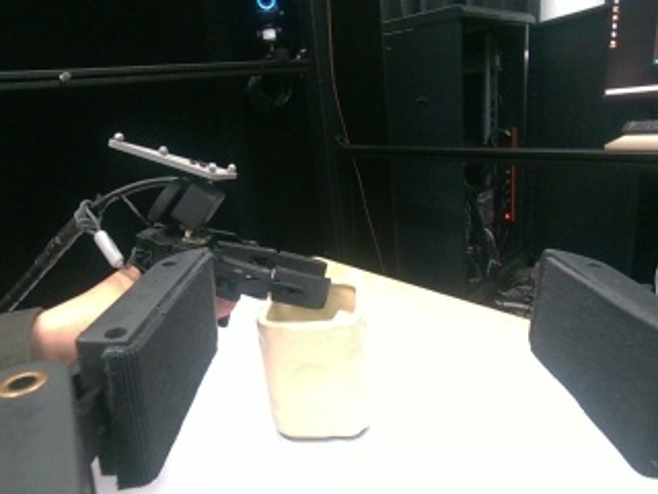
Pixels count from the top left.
Q: Where along the depth axis is point (469, 186), counting from the camera in feet? Round it. Number only.
A: 7
Q: At which pixel can you see the cup, and how far away, in feet? If something is missing from the image, reply n/a.
A: (317, 375), 1 foot
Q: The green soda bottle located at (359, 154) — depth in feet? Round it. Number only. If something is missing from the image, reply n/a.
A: n/a
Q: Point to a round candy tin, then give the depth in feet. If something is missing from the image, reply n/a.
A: n/a
